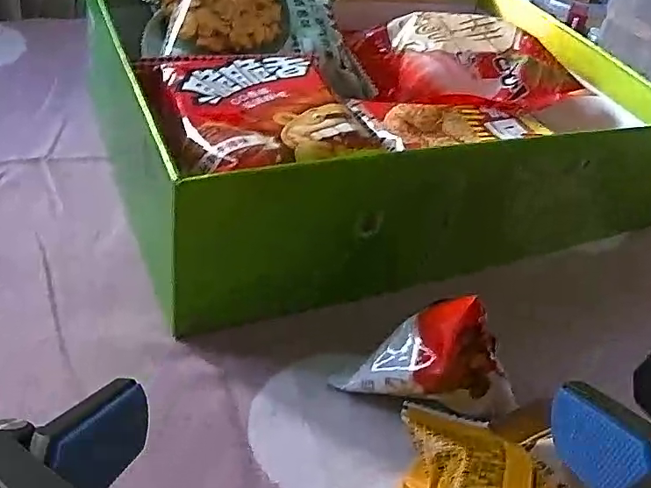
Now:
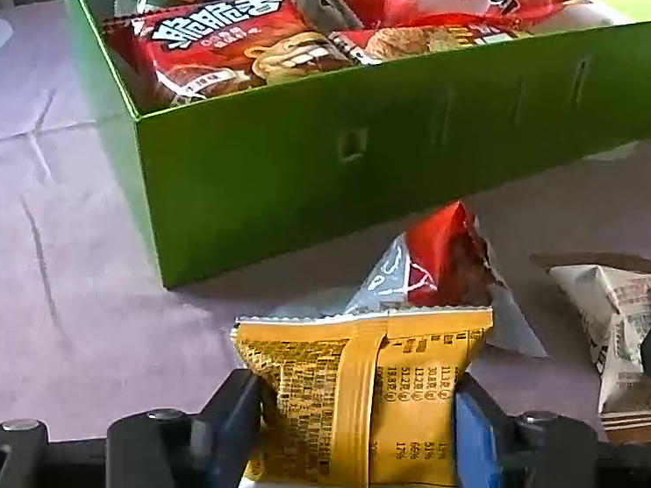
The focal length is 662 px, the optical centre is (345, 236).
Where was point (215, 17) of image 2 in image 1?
[243, 74]
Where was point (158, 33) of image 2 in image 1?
[188, 84]
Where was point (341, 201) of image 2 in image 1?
[349, 273]
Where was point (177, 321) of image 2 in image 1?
[185, 372]
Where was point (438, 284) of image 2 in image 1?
[443, 368]
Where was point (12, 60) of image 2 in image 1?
[25, 77]
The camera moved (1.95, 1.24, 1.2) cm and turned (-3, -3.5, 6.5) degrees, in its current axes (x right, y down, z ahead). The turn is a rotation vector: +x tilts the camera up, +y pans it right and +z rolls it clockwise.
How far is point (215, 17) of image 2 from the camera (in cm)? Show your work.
Same point in image 1: (243, 74)
Lens distortion: too large to triangulate
Estimated depth ≈ 26.8 cm
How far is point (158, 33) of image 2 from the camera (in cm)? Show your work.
Same point in image 1: (188, 84)
Lens distortion: too large to triangulate
Estimated depth ≈ 25.3 cm
